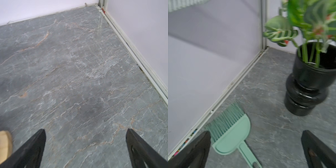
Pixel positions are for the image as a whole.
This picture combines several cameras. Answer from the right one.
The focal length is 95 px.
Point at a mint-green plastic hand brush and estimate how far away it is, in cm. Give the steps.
Pixel: (233, 133)
Edges: (213, 148), (249, 134)
Apparent span = √((249 - 213)² + (148 - 134)²) = 39 px
Physical span ≈ 10.3 cm
Distance from the camera = focal length · physical span / apparent span = 95 · 10.3 / 39 = 25.1 cm
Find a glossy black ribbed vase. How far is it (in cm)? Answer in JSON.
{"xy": [310, 87], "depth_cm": 21.1}
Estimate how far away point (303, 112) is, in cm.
27.6
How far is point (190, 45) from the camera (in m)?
0.25
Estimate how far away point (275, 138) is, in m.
0.26
